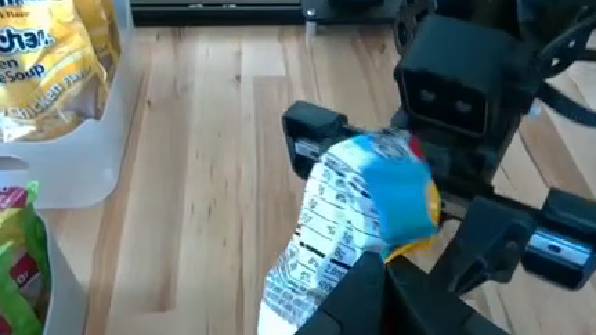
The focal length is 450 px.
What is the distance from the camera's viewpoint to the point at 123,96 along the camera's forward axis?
40.3cm

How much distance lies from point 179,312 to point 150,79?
9.82 inches

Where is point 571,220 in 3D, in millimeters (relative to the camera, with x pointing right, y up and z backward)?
(121, -23, -184)

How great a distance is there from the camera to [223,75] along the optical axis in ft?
1.554

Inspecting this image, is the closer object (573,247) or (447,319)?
(447,319)

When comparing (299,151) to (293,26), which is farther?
(293,26)

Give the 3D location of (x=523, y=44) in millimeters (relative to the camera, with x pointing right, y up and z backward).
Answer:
(100, 54, -192)

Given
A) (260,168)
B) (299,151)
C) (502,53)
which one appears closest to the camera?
(502,53)

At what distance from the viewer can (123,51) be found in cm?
40.9

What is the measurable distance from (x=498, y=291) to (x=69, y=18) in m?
0.373

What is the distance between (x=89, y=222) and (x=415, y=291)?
1.095 ft

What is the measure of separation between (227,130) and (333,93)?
0.114 meters

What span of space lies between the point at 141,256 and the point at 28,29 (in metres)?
0.183

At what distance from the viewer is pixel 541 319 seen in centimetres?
30.2

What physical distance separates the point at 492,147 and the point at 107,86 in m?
0.300

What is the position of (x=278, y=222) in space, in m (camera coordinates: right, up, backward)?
(-0.014, -0.044, -0.358)

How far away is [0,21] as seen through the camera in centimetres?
34.7

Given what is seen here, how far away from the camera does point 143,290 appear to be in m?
0.323

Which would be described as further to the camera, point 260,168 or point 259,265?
point 260,168

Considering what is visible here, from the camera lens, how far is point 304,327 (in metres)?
0.067

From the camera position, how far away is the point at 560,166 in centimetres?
39.5

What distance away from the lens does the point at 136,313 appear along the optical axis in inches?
12.27

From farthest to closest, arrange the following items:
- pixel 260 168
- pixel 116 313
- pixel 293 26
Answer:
pixel 293 26, pixel 260 168, pixel 116 313
